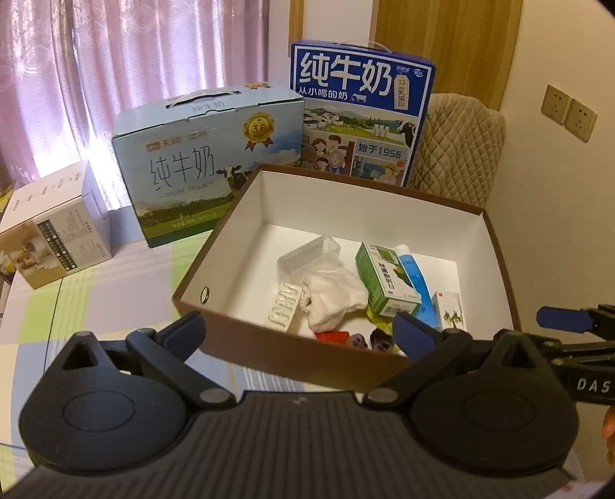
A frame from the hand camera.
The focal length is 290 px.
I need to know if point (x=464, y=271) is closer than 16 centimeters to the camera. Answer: No
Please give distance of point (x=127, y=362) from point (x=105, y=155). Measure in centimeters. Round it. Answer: 141 centimeters
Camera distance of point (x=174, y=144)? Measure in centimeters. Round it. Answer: 34 centimeters
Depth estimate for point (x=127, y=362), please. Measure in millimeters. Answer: 80 millimeters
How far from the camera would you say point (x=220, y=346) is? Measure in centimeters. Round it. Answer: 28 centimeters
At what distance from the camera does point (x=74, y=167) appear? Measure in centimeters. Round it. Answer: 36 centimeters
